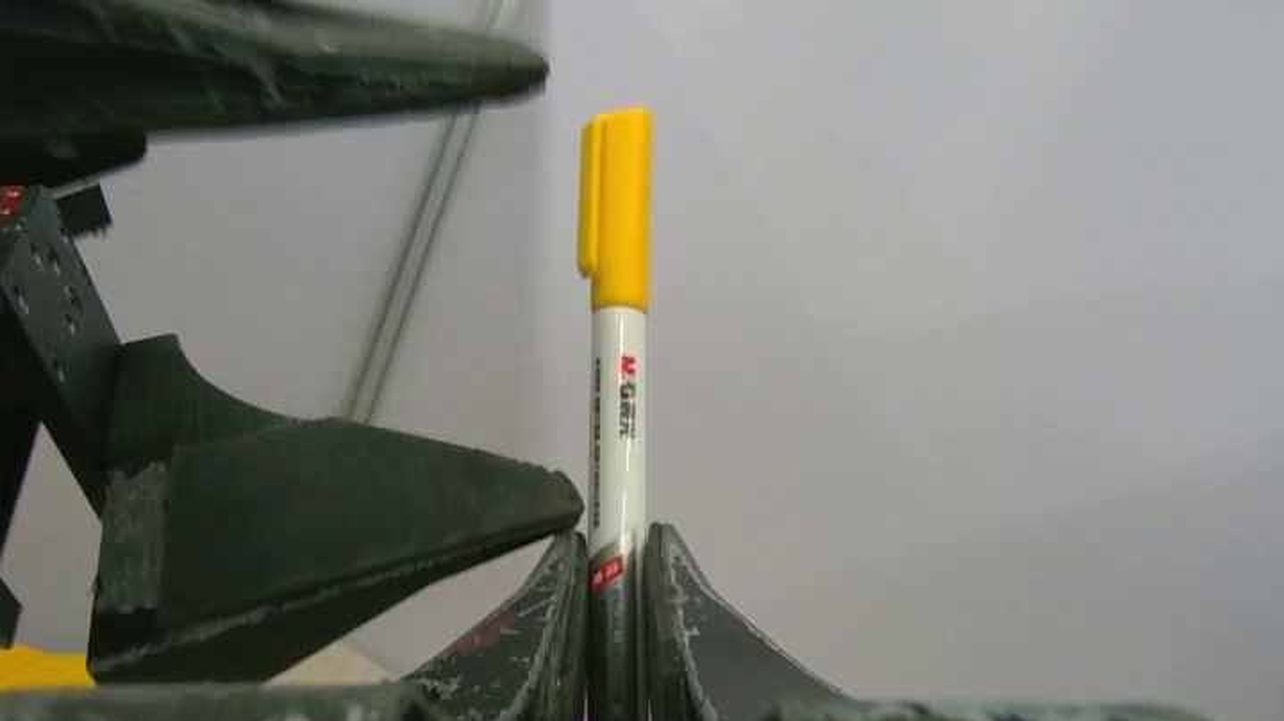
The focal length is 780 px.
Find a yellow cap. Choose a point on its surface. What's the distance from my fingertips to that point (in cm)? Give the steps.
Where the fingertips would meet: pixel (622, 540), depth ≈ 14.9 cm
Yellow cap: pixel (618, 132), depth ≈ 14.5 cm
Ahead = object depth − fingertip depth = 14.5 − 14.9 = -0.4 cm
Right of the fingertips ≈ -0.1 cm
Down from the fingertips ≈ -7.7 cm
Total distance = √(ahead² + right² + down²) = √((-0.4)² + (-0.1)² + (-7.7)²) = 7.7 cm
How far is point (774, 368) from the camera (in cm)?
74.1
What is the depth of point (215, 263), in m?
0.679
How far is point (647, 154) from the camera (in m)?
0.147
